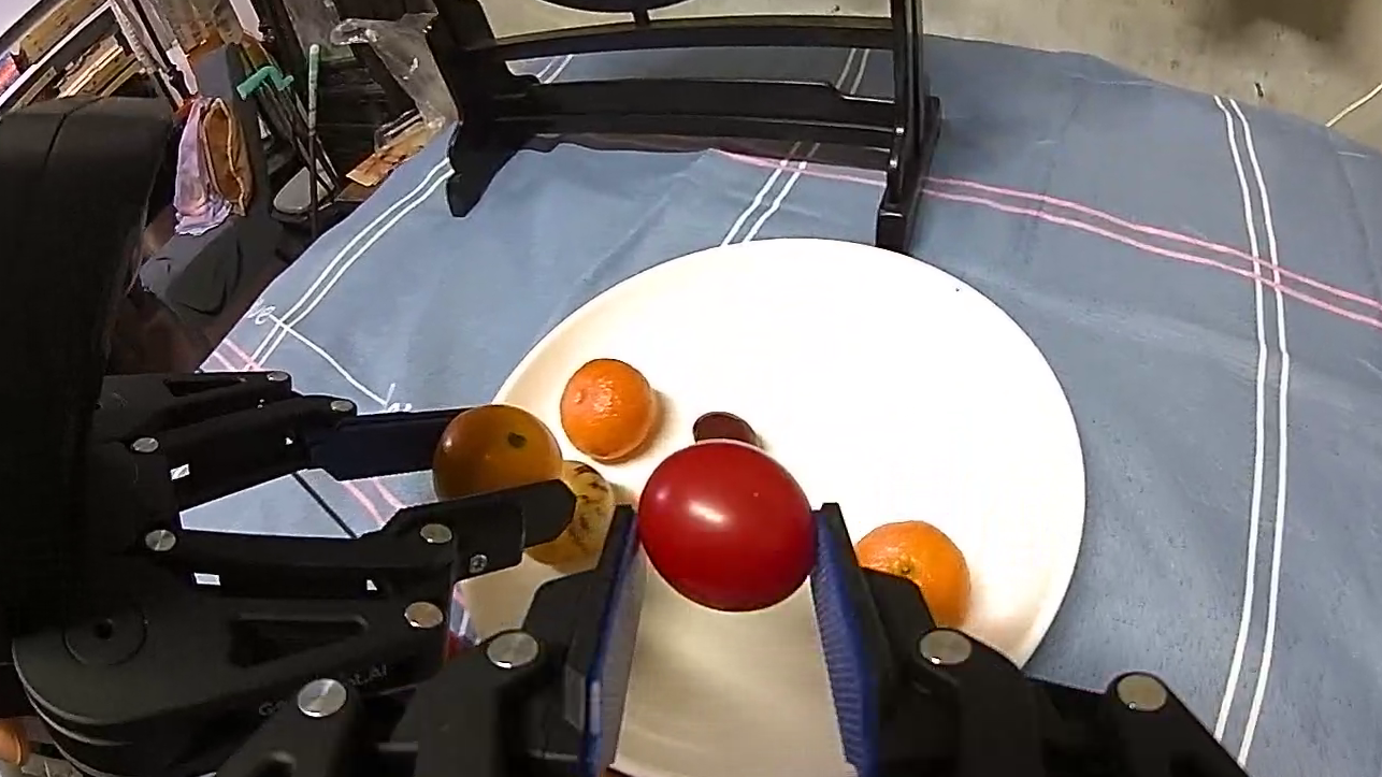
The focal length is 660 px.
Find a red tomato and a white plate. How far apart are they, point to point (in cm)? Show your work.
Red tomato: at (725, 520), depth ≈ 10.5 cm
White plate: at (904, 399), depth ≈ 28.6 cm
Gap in the image plane ≈ 7.8 cm
Depth gap = 28.6 - 10.5 = 18.1 cm
Total distance = √(gap in the image plane² + depth gap²) = √(7.8² + 18.1²) = 19.7 cm
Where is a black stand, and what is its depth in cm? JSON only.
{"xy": [504, 109], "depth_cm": 49.3}
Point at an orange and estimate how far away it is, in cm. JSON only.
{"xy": [910, 549], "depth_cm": 20.4}
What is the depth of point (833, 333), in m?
0.31
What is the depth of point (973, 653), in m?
0.07
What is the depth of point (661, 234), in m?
0.40
